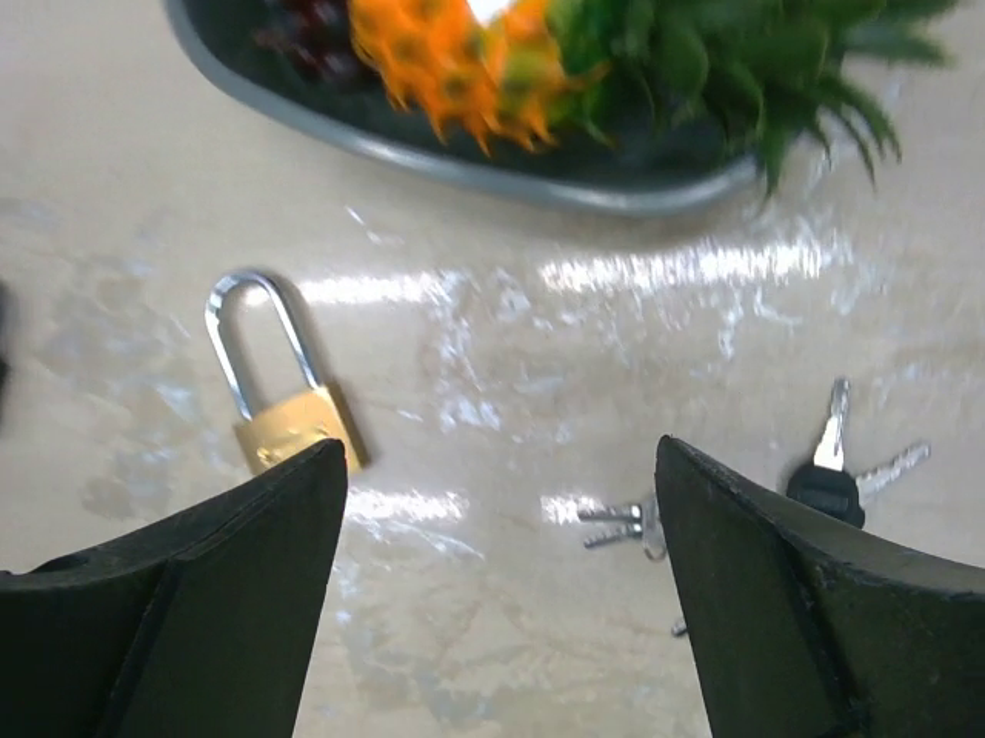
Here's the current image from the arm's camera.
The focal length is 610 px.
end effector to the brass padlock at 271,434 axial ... 8.5 cm
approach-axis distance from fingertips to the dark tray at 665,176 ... 10.4 cm
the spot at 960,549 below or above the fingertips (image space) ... below
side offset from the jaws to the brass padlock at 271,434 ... 11.2 cm to the left
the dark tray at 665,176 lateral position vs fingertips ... 5.6 cm to the right
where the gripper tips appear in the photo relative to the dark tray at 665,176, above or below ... below
